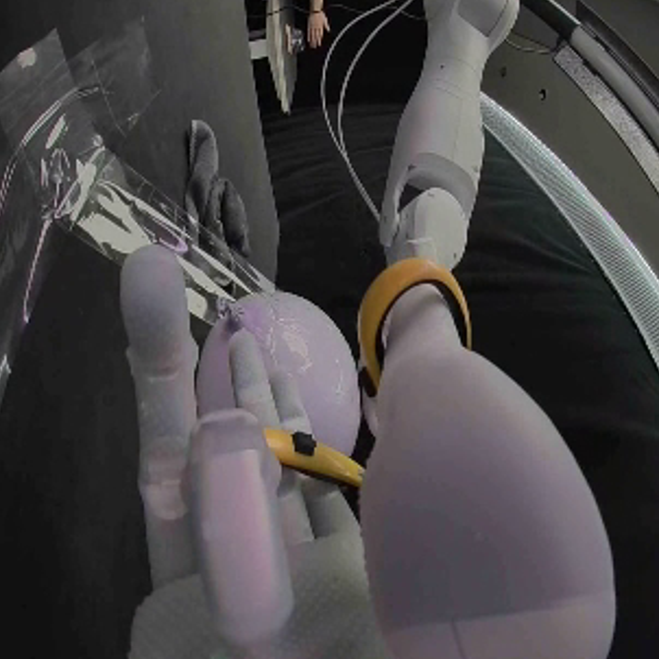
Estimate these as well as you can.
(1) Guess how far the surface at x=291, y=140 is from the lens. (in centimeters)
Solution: 200.5 centimeters
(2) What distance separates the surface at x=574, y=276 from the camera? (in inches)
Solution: 45.1 inches
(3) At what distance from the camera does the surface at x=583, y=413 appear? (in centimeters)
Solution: 79.5 centimeters
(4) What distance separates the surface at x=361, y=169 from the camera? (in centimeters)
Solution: 167.5 centimeters
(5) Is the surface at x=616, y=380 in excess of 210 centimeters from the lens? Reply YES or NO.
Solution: NO
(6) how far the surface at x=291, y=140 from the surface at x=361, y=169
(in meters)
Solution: 0.655 meters
